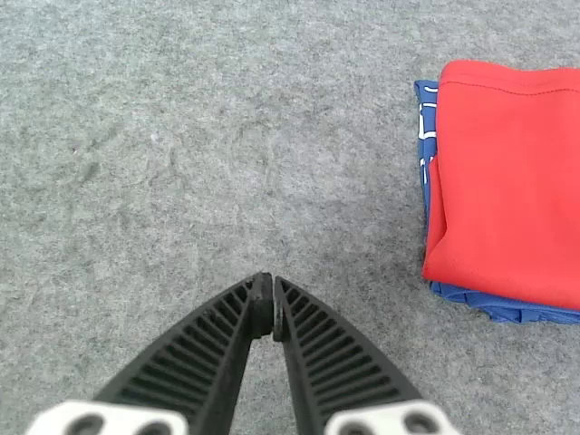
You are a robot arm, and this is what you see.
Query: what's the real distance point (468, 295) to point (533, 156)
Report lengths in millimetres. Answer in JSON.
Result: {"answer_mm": 89}
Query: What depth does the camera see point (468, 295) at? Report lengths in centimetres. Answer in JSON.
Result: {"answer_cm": 22}
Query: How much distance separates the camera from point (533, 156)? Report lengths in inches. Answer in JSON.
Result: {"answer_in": 9}
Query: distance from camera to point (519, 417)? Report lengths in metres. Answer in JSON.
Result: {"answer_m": 0.21}
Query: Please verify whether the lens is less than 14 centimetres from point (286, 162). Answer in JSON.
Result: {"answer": false}
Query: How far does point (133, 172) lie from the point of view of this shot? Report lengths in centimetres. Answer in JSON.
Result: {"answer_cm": 25}
